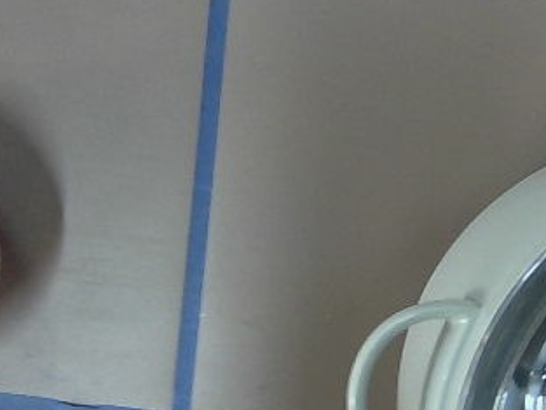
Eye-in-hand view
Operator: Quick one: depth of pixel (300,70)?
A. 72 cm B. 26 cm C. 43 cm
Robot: C. 43 cm
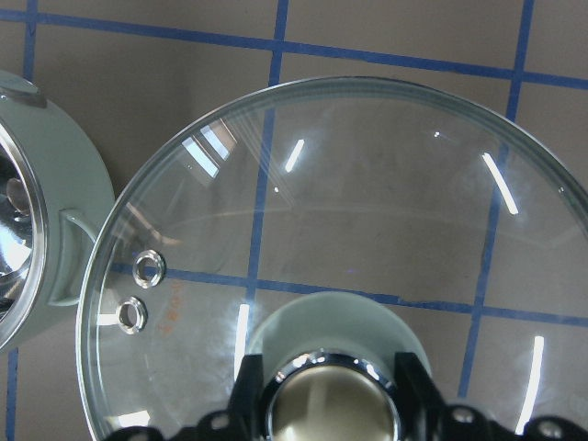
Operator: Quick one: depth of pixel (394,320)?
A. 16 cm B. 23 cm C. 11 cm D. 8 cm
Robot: A. 16 cm
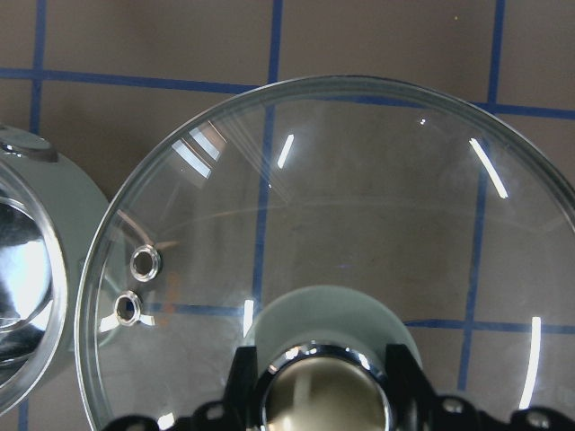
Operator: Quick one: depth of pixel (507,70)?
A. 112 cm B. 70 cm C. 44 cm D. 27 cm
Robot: C. 44 cm
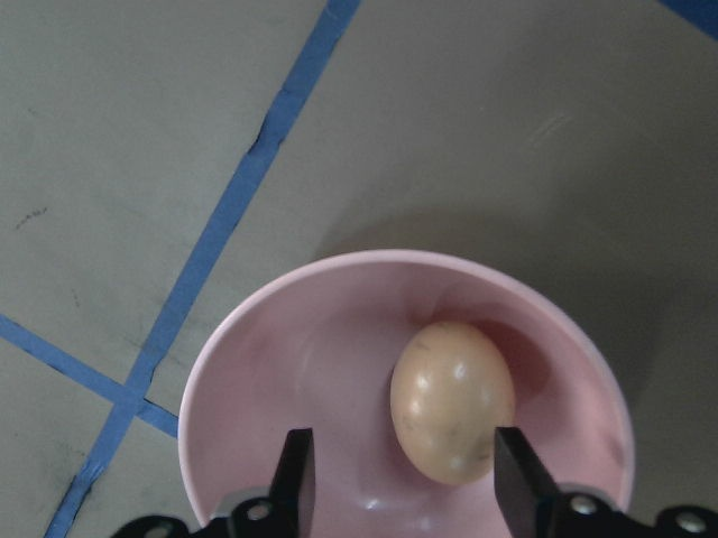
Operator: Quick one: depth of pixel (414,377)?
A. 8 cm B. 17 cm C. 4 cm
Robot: B. 17 cm
